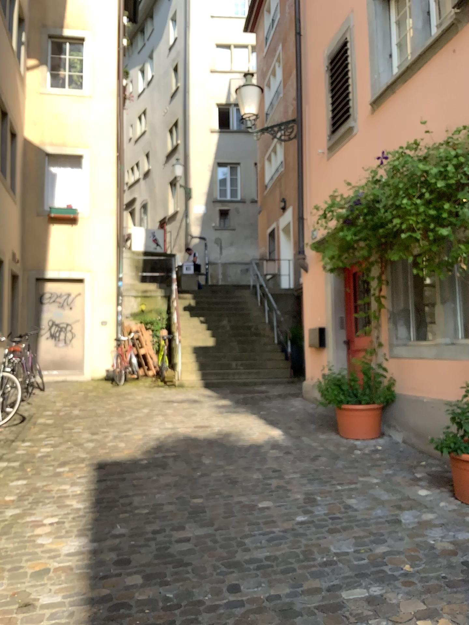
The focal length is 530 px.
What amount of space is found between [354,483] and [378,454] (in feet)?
2.67

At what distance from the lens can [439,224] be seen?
4.12 m

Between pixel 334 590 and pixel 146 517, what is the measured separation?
141 cm

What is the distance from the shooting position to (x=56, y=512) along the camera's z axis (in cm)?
357

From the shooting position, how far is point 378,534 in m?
3.14

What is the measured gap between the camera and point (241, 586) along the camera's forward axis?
2619 millimetres

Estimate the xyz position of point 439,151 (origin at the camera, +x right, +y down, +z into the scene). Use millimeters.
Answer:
(1586, -1238, 4113)

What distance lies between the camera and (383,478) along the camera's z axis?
411 cm

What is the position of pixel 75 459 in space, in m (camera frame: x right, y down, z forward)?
(-1.46, 1.36, 4.84)

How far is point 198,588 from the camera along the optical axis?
260cm

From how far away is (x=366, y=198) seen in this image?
4832mm

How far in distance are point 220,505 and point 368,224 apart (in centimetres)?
280

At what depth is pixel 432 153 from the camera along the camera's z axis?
165 inches

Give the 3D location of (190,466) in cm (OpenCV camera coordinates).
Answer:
(-39, 135, 459)

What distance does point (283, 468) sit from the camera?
14.6 feet

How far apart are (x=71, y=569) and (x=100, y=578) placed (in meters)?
0.21
